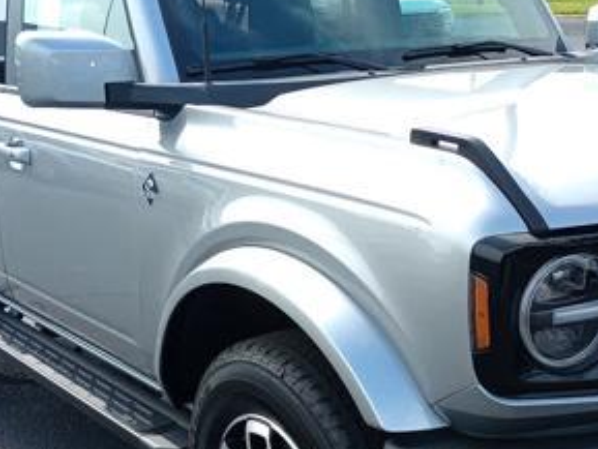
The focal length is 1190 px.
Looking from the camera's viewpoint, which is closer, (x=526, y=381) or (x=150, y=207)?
(x=526, y=381)

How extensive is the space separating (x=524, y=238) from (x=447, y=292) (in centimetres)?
20

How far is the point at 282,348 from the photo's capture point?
115 inches

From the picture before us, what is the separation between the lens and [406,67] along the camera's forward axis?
386 centimetres

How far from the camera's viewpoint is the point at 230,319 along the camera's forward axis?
3.40 m

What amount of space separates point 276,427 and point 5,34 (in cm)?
245

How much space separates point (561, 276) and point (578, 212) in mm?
144

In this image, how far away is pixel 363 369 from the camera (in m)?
2.59

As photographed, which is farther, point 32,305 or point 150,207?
point 32,305

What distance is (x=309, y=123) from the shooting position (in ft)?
10.1

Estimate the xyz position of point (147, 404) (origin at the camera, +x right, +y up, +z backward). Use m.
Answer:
(-0.47, -0.56, -3.75)

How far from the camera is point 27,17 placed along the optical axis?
4582mm

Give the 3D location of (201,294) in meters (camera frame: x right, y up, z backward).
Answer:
(-0.26, -0.19, -3.30)

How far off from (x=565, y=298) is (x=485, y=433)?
334 mm

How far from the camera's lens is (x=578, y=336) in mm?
2514

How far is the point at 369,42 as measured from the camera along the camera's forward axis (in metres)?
3.95

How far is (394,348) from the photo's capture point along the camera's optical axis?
262cm

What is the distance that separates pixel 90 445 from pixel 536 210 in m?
2.92

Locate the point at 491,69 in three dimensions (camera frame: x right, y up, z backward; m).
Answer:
(0.65, 0.52, -3.96)

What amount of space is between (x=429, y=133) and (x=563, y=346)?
551 mm

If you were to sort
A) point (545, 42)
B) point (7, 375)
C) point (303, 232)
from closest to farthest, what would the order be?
point (303, 232), point (545, 42), point (7, 375)

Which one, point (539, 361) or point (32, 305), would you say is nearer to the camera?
point (539, 361)

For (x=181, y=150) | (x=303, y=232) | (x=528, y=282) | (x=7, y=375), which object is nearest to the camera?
(x=528, y=282)
